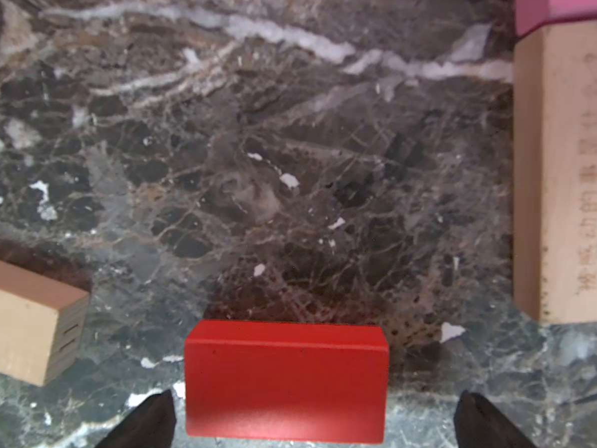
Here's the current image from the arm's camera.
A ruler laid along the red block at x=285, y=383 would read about 5.7cm.
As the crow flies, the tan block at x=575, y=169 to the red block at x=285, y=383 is 9.6cm.
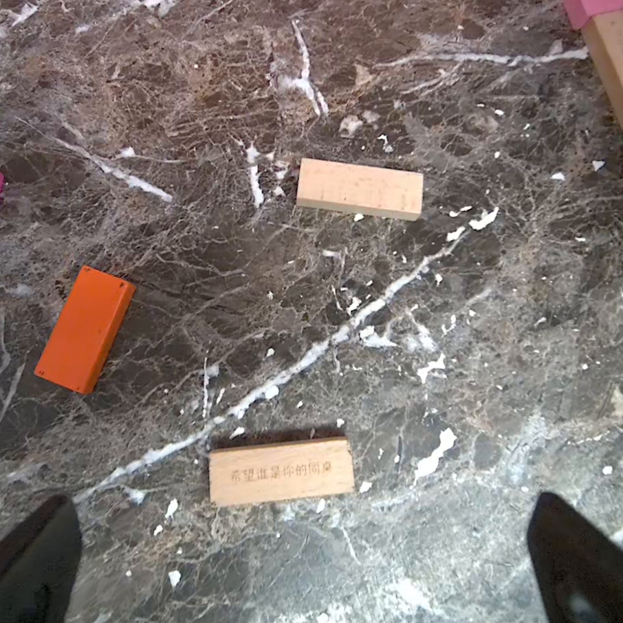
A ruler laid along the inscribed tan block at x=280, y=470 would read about 7.4cm.
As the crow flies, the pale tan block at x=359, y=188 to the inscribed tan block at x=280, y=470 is 15.4cm.
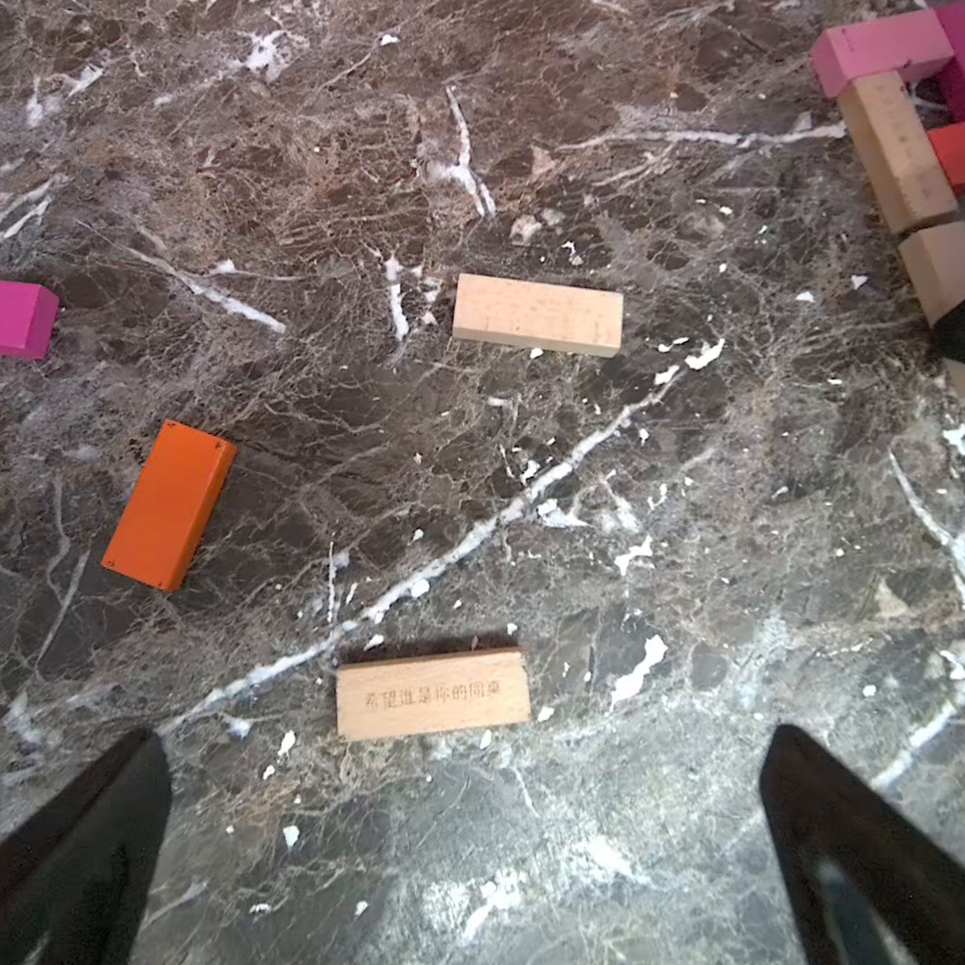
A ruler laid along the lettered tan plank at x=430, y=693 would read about 7.5cm.
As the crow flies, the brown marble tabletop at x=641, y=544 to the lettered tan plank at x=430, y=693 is 10.6cm.
